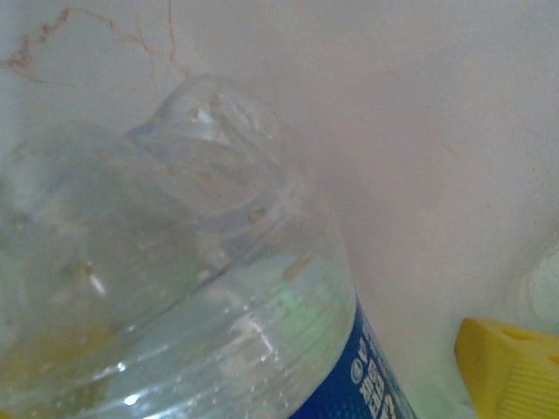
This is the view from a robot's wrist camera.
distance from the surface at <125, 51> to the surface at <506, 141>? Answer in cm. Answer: 13.5
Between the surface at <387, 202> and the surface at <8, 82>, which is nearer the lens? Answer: surface at <8, 82>
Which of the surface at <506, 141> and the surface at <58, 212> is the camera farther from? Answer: surface at <506, 141>
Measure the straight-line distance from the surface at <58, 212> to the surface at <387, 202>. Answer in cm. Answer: 9.7
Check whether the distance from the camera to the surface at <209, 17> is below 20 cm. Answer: Yes.
